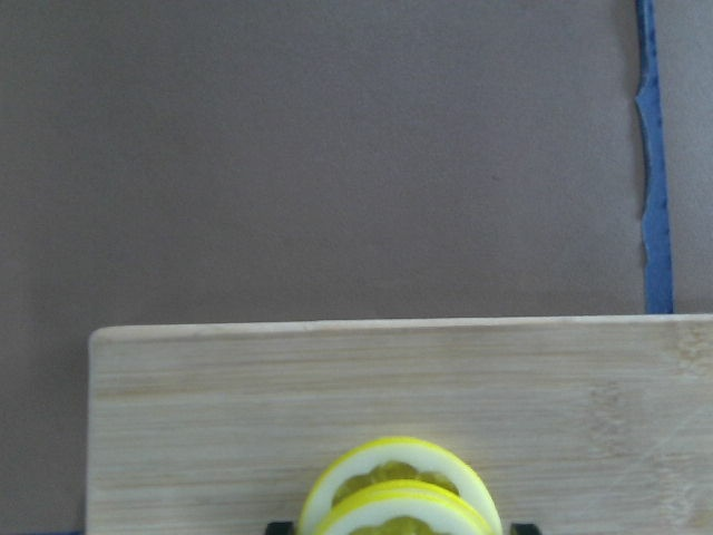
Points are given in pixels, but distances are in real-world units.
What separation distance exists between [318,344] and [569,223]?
9.8 centimetres

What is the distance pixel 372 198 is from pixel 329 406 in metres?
0.070

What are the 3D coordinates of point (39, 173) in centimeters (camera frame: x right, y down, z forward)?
(-10.6, -3.1, 17.2)

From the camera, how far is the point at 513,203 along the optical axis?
7.08 inches

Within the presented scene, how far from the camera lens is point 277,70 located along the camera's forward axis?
0.586 ft

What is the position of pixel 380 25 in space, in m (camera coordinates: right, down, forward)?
(0.008, -0.085, 0.181)

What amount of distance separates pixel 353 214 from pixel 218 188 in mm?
47

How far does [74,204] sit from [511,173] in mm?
149

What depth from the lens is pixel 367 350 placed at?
0.157m

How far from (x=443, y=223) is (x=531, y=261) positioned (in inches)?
1.31

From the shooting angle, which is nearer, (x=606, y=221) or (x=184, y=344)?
(x=184, y=344)

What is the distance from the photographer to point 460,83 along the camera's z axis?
0.182 metres

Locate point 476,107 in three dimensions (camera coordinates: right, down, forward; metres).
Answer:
(0.042, -0.056, 0.181)

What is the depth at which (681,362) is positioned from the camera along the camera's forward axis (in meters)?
0.161

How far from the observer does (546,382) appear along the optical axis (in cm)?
15.8

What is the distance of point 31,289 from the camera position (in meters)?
0.169

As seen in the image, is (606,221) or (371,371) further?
(606,221)

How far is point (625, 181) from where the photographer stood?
183mm

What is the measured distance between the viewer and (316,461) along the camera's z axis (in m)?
0.153

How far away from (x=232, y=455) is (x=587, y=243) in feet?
0.449
